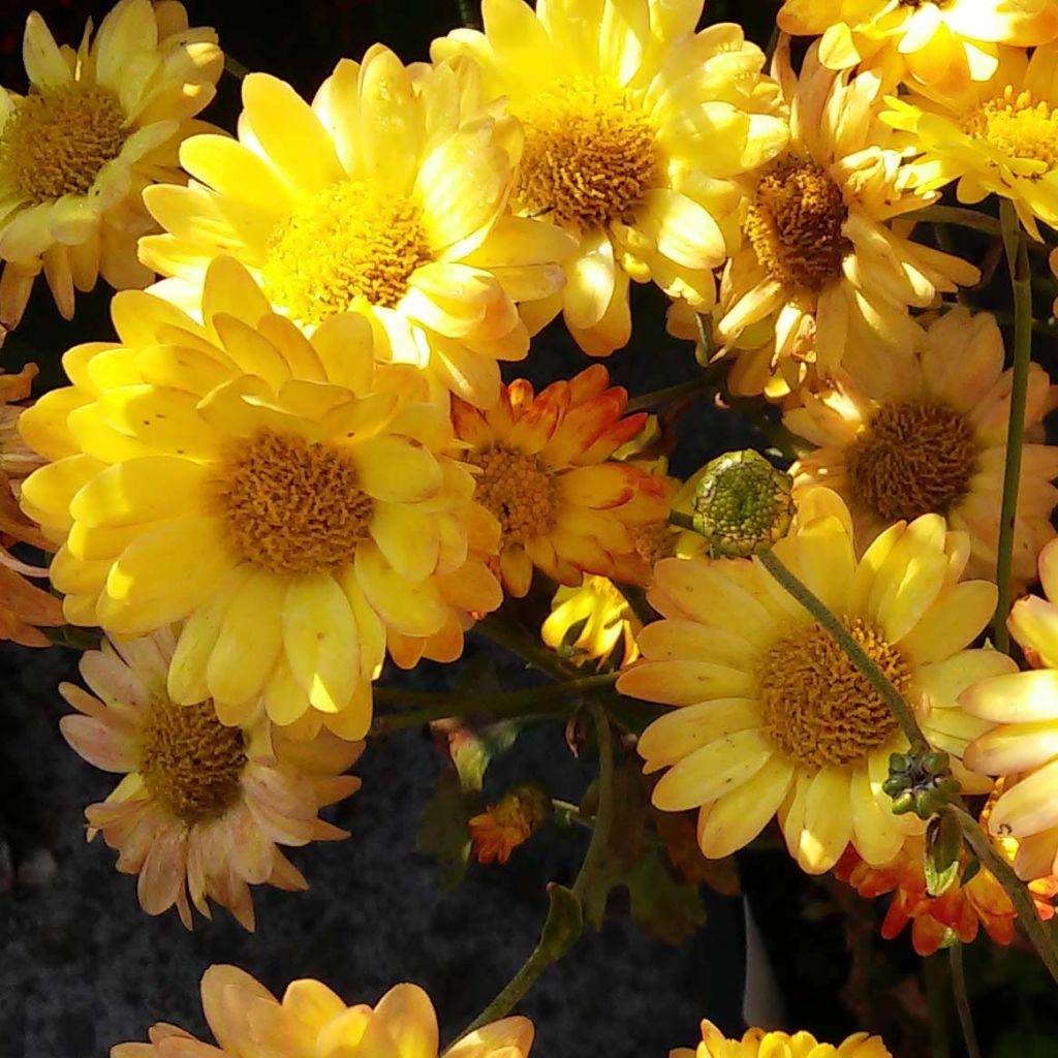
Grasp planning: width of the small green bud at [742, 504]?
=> roughly 11 millimeters
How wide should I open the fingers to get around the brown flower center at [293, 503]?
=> It's about 17 millimeters across.
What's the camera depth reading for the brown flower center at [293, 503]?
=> The camera is 241 millimeters from the brown flower center at [293, 503].
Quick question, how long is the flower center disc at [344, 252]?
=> It's 19 millimeters long.
